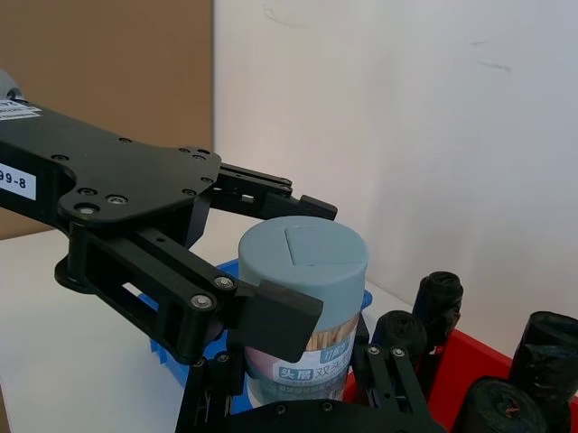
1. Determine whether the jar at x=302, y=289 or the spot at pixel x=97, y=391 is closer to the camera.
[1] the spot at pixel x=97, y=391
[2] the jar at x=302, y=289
2
